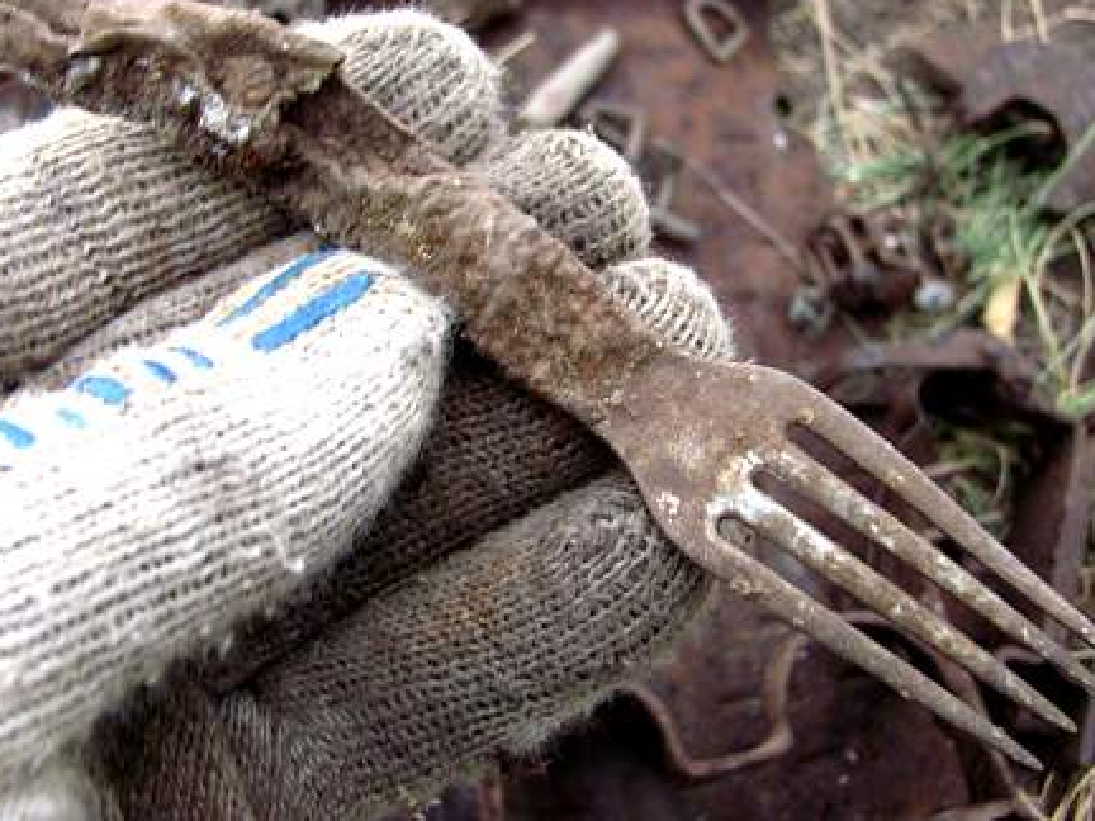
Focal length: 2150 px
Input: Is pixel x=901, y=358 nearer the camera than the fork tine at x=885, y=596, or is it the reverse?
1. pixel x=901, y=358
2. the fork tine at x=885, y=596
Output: 2.
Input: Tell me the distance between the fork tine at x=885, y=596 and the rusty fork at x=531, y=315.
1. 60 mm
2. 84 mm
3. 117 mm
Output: 1.
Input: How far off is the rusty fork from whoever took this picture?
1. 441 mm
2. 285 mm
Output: 2.
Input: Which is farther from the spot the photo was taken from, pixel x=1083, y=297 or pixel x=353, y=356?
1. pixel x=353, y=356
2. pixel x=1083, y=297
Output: 2.
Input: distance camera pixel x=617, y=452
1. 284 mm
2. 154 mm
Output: 1.
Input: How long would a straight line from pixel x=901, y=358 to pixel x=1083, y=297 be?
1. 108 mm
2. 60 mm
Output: 2.
